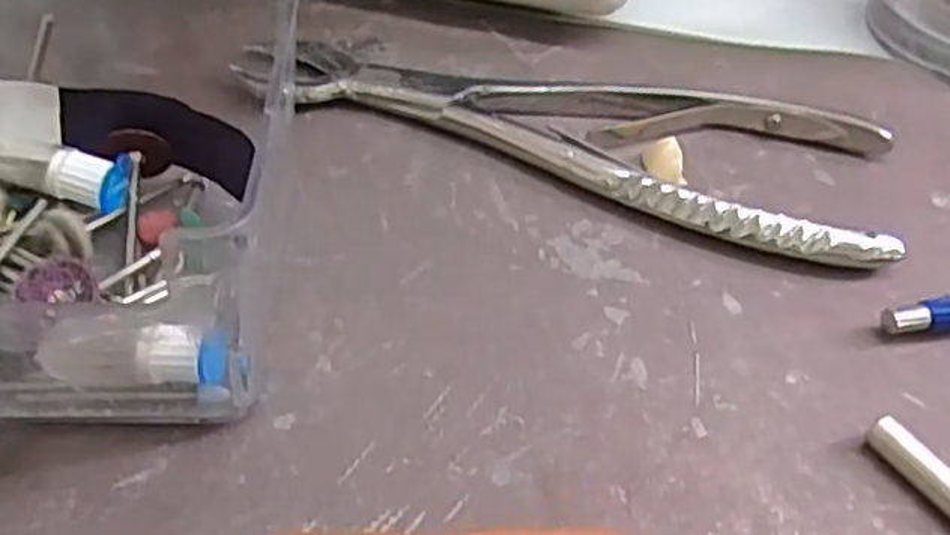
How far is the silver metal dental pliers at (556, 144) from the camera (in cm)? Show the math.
Opposite edges: (295, 56), (885, 153)
Real size across the line of sight: about 18.0 cm
Size in pixels = sqrt((885 - 295)^2 + (153 - 56)^2) = 598 px
Focal length: about 910 px
Distance from the camera = focal length * real size / size in pixels = 910 * 18.0 / 598 = 27.4 cm
